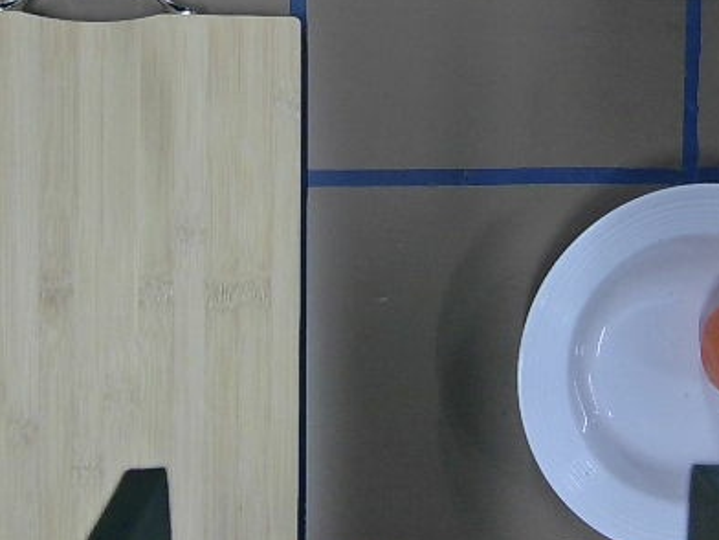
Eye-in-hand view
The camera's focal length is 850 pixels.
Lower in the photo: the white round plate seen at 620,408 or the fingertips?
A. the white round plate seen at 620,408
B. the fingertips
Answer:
B.
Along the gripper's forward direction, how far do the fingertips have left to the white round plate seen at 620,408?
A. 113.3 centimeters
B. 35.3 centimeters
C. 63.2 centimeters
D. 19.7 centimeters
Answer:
B.
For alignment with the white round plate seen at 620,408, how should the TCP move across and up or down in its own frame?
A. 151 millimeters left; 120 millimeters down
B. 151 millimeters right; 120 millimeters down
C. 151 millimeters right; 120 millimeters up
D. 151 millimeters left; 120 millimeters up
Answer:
B.
